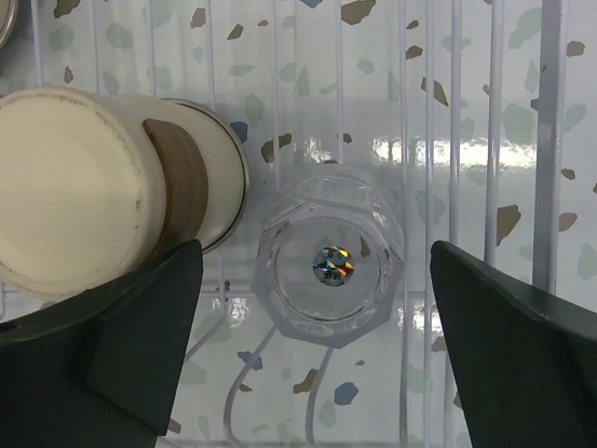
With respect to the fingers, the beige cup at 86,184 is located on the left.
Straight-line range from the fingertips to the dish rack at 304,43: 4.7 inches.
